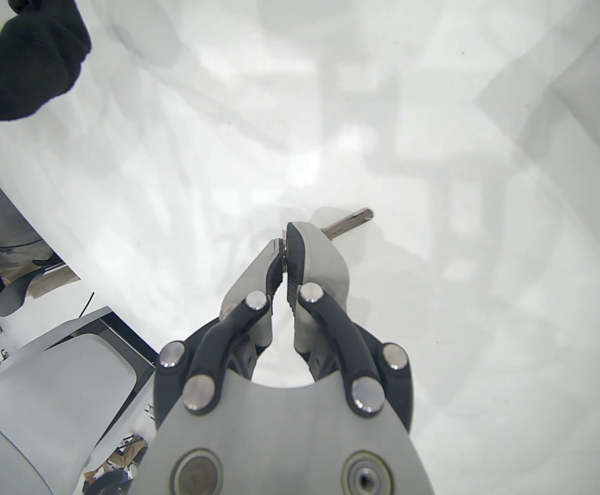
camera to point (x=215, y=23) distance pls
1. 10.1 cm
2. 16.4 cm
1
camera to point (x=513, y=78) distance pls
1. 4.4 cm
2. 13.0 cm
3. 7.6 cm
4. 2.6 cm
3
camera to point (x=471, y=96) distance pls
1. 12.9 cm
2. 5.3 cm
3. 8.3 cm
4. 3.4 cm
3
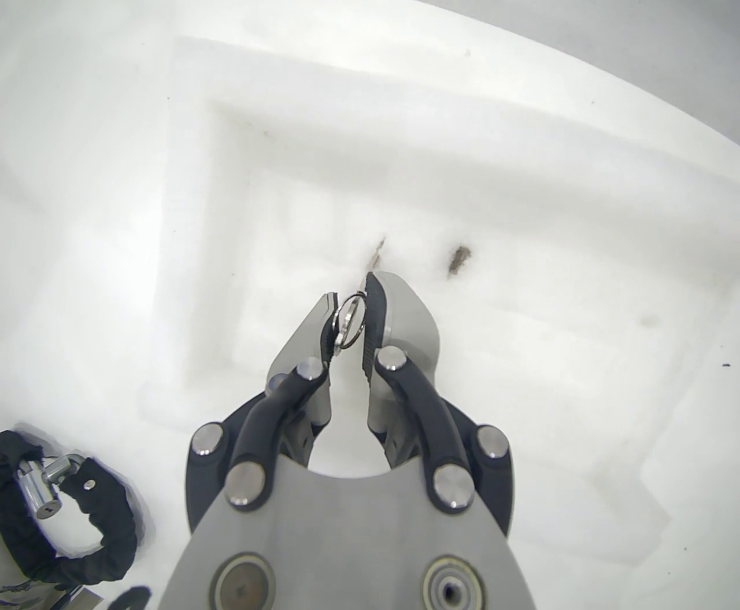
camera to point (x=615, y=146) distance pls
1. 11.4 cm
2. 20.3 cm
3. 35.9 cm
4. 63.5 cm
1
camera to point (x=594, y=220) distance pls
1. 7.0 cm
2. 12.0 cm
2
camera to point (x=374, y=416) distance pls
1. 18.0 cm
2. 9.0 cm
2
